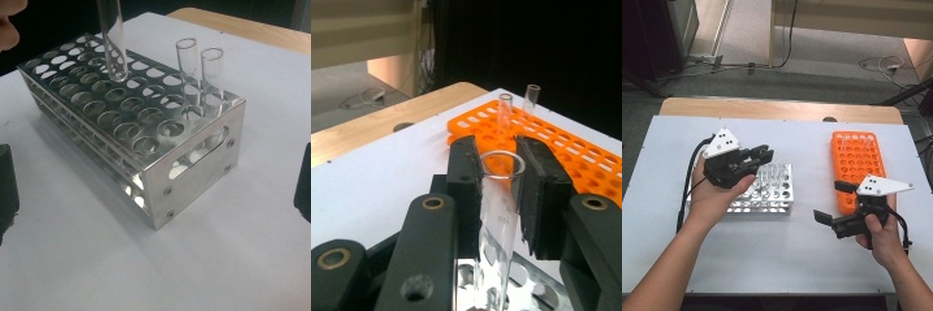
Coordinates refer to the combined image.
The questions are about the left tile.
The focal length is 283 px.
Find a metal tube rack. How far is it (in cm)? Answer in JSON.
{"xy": [185, 175], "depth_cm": 21.4}
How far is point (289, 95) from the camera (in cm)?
32.2
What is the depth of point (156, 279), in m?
0.202
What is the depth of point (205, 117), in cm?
20.5
